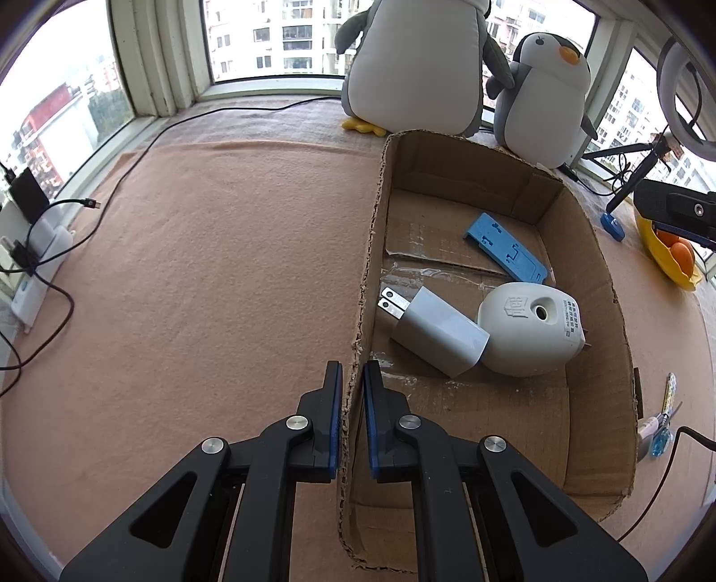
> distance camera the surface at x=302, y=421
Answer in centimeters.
Looks like 7.9 cm.
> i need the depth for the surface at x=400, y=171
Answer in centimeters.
21.2 cm or so.
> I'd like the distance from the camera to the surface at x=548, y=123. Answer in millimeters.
231 mm or so.
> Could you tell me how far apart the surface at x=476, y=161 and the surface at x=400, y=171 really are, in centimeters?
It comes to 6.6 cm.
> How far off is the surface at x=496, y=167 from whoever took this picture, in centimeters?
19.1 cm from the camera.
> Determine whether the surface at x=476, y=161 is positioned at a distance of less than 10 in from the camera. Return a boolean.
True
